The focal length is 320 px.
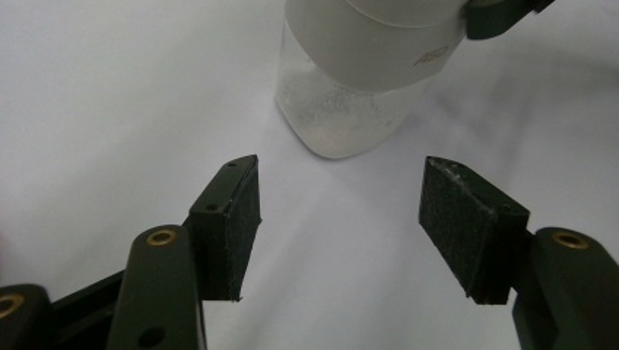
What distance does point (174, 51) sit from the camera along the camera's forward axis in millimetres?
214

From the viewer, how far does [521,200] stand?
0.210 m

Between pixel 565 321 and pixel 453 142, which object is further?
pixel 453 142

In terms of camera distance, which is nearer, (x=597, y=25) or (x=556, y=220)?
(x=556, y=220)

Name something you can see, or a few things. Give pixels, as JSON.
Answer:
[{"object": "clear jar", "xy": [343, 117]}]

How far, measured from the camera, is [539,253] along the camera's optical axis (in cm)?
6.6

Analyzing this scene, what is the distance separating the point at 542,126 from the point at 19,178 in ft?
1.118

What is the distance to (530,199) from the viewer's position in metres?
0.212

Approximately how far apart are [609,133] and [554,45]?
91 mm

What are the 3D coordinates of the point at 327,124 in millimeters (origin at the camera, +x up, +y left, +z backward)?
(30, -11, -190)

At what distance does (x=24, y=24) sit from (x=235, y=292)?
245 millimetres

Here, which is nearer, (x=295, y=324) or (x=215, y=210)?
(x=215, y=210)

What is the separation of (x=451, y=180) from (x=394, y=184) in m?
0.112

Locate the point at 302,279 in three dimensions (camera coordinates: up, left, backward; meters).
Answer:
(-0.055, 0.003, -0.167)

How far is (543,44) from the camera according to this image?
281 mm

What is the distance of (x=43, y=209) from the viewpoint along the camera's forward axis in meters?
0.160

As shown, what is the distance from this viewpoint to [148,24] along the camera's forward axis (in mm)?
221

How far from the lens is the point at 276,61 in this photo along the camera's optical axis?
0.738 feet
